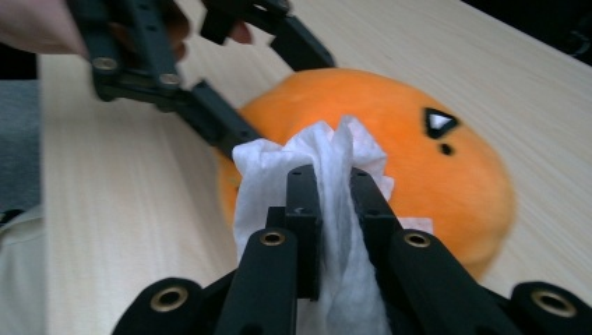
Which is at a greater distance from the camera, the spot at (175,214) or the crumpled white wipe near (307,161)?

spot at (175,214)

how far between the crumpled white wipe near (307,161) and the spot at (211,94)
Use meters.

0.05

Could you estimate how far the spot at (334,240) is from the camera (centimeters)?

8

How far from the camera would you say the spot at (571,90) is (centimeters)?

35

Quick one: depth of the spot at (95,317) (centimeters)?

15

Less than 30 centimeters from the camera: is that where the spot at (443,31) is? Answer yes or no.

no

